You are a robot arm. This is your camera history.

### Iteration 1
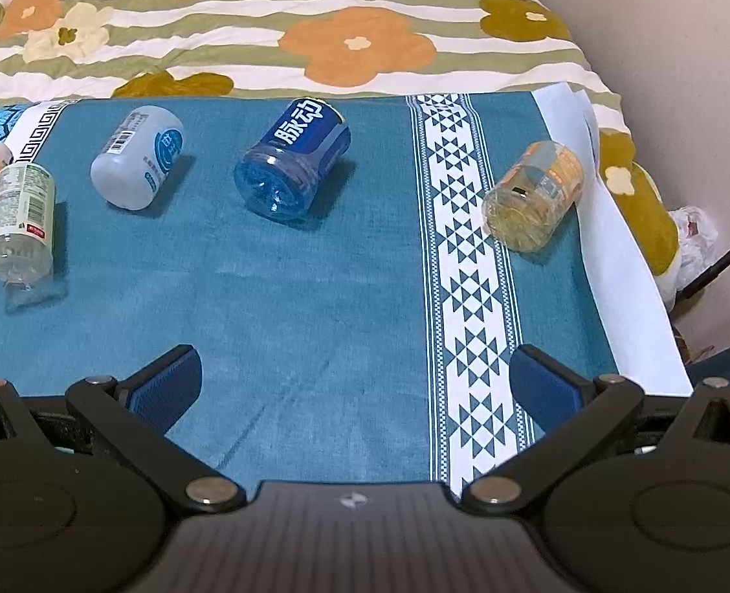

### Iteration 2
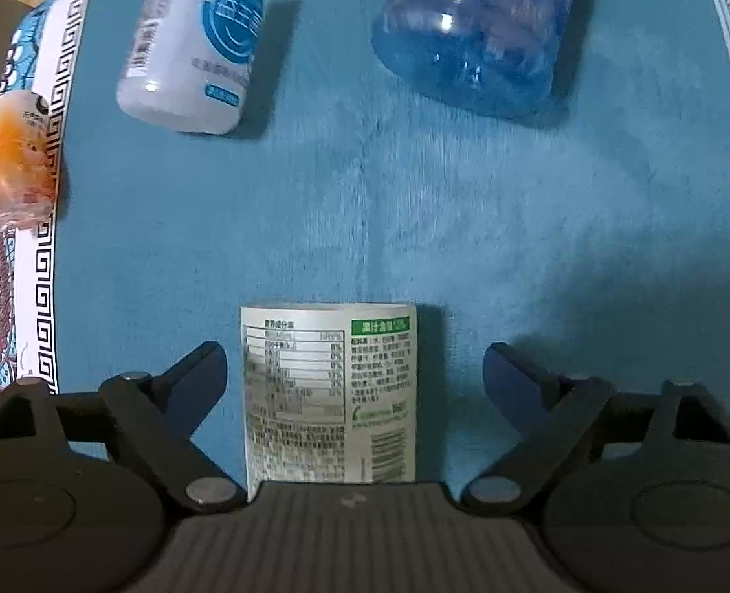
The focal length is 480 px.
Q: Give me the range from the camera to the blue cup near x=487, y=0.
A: 4.6 inches
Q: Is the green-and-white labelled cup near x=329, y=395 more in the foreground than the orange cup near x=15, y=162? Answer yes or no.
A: yes
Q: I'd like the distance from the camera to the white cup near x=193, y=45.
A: 6.6 inches
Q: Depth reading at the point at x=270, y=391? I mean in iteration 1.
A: 12.0 inches
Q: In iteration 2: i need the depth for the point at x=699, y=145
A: 5.8 inches
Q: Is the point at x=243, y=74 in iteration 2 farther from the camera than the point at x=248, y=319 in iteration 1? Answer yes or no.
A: no
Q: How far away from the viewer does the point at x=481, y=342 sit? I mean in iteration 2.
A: 7.2 inches
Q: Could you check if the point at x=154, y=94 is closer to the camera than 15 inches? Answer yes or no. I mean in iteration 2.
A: yes
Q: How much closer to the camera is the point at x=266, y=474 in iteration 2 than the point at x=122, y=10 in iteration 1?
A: 28.6 inches
